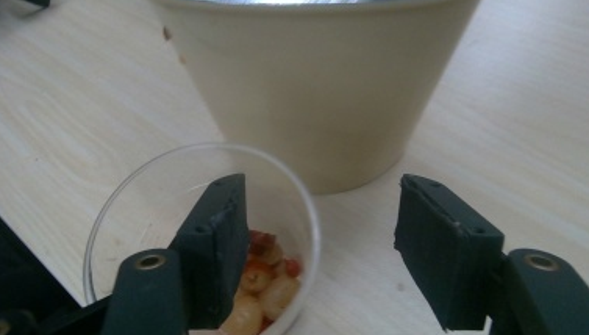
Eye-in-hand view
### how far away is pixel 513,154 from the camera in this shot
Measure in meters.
0.231 meters

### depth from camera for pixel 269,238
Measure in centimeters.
16.8 centimeters

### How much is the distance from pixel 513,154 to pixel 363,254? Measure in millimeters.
127 millimeters

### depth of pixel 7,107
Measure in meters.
0.293 meters

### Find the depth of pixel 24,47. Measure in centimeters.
33.4 centimeters

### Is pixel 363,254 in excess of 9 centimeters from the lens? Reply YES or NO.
YES

